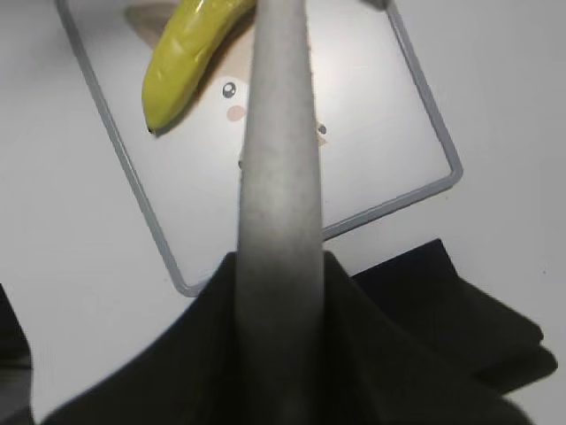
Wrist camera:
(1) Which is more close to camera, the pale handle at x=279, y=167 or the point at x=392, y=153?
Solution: pale handle at x=279, y=167
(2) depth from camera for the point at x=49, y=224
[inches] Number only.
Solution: 13.1
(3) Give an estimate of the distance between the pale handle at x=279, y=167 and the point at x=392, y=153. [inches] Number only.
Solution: 9.1
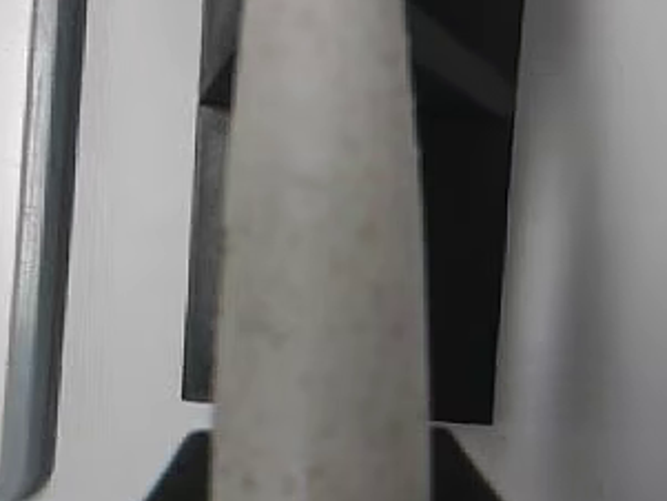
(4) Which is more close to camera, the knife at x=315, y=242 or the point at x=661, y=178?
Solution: knife at x=315, y=242
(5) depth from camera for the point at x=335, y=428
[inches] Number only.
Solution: 3.2
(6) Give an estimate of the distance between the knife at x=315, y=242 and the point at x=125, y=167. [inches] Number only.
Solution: 7.9
